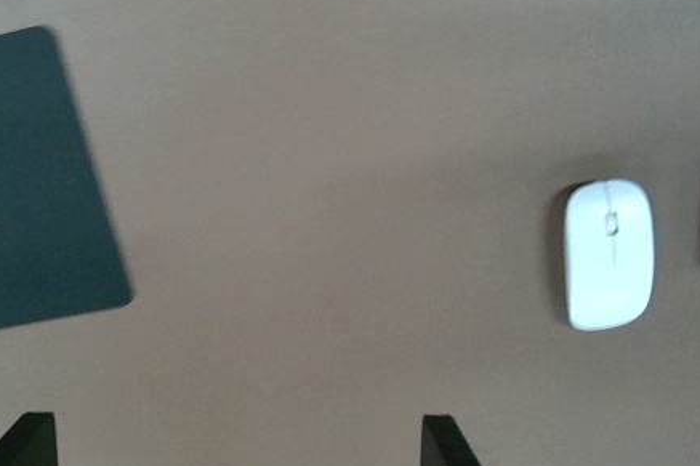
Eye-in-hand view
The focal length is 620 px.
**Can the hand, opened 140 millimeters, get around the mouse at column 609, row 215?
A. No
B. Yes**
B

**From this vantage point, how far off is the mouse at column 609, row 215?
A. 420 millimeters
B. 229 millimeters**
A

